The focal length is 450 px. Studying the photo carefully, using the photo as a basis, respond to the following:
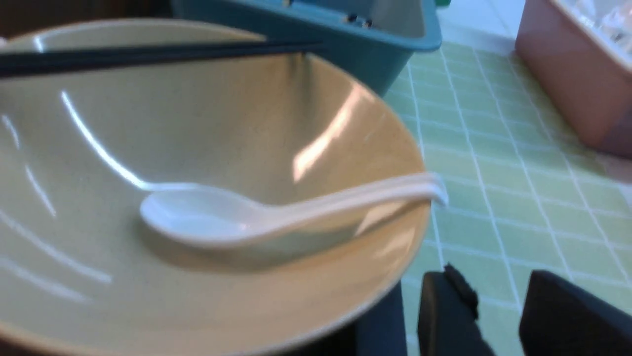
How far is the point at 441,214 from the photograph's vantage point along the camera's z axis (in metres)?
0.314

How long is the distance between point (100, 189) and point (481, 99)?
1.186 ft

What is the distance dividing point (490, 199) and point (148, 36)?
0.252m

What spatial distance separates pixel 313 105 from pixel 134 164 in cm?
10.9

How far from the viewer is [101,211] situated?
0.236 metres

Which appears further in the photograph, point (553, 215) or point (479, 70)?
point (479, 70)

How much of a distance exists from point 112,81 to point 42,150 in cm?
5.3

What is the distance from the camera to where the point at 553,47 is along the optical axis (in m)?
0.464

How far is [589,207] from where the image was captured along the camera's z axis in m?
0.340

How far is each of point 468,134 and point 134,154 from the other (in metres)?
0.274

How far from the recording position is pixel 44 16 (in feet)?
1.059

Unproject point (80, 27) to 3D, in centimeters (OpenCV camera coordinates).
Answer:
(-13.2, -8.6, 24.4)

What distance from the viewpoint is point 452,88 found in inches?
18.38

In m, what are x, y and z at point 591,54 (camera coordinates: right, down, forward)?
(0.238, -0.118, 0.401)

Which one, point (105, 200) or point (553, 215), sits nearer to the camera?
point (105, 200)

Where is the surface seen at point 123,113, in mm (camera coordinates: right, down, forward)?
(-114, -41, 256)

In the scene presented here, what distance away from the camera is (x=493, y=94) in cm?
46.3

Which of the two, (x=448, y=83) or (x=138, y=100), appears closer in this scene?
(x=138, y=100)

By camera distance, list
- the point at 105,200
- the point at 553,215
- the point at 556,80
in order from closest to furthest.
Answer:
the point at 105,200, the point at 553,215, the point at 556,80

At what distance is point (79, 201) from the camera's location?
0.764 feet

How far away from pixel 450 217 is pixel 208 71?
18.6 centimetres

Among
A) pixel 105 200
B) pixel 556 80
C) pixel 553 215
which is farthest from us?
pixel 556 80

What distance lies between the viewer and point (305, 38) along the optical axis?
0.314 m
